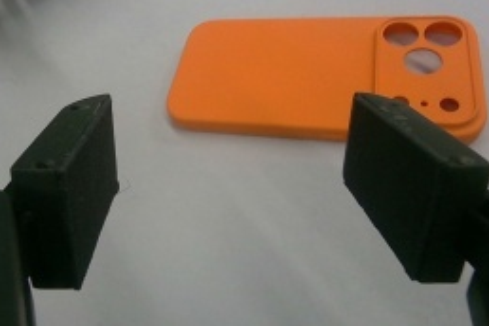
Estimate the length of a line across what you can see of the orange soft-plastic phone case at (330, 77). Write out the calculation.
Real size ≈ 15.0 cm
Endpoints: (177, 75), (482, 79)
Size in the image = √((482 − 177)² + (79 − 75)²) = 305 px
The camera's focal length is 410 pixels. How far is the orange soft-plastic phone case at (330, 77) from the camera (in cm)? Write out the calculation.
Distance from the camera = focal length × real size / size in the image = 410 × 15.0 / 305 = 20.2 cm
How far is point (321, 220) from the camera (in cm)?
18.1
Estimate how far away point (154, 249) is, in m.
0.19
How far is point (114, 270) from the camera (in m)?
0.19
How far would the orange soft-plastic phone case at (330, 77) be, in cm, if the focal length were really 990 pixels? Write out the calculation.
Distance from the camera = focal length × real size / size in the image = 990 × 15.0 / 305 = 48.7 cm
